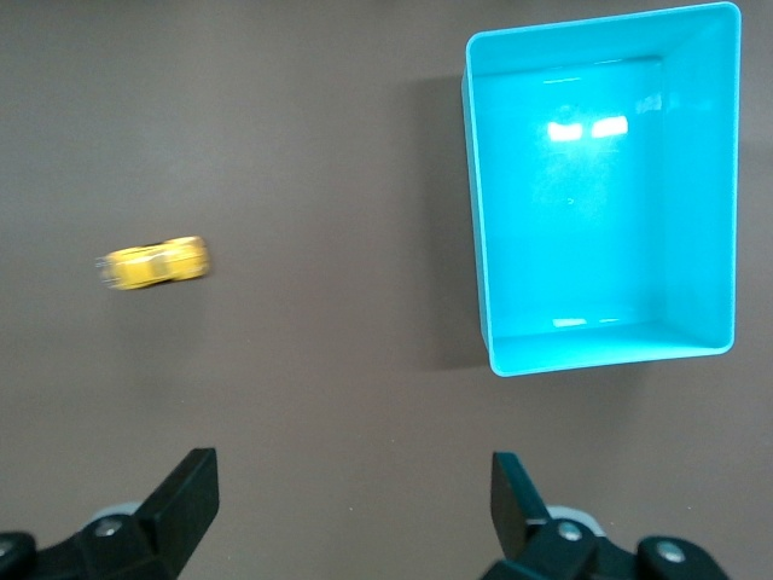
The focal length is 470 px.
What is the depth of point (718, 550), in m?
0.608
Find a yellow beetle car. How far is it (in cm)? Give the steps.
Position in the image: (181, 259)
Endpoints: (101, 275), (206, 253)
Apparent span = √((206 − 101)² + (275 − 253)²) = 107 px
True span ≈ 13.2 cm
Distance = focal length × true span ÷ apparent span = 470 × 13.2 ÷ 107 = 58.0 cm
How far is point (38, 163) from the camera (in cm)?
53.3
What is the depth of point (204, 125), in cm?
52.3
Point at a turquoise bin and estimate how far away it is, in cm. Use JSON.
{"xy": [602, 120], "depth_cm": 51.5}
